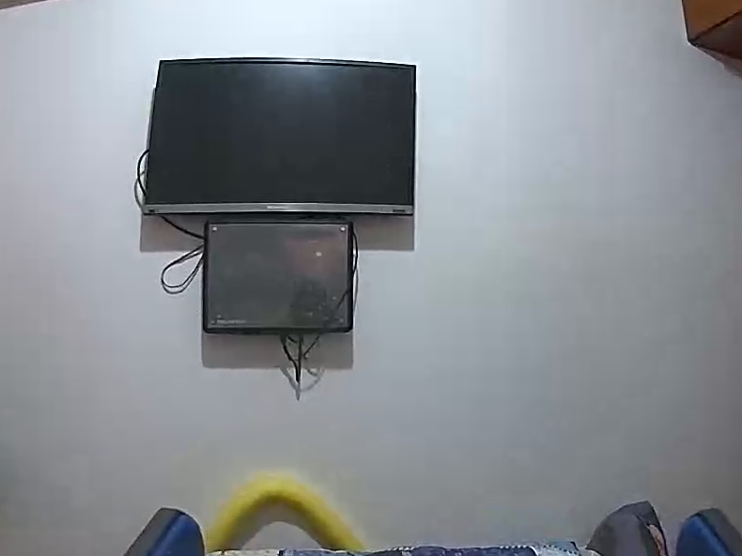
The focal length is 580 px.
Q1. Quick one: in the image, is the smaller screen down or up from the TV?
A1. down

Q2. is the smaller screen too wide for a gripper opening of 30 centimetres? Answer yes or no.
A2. yes

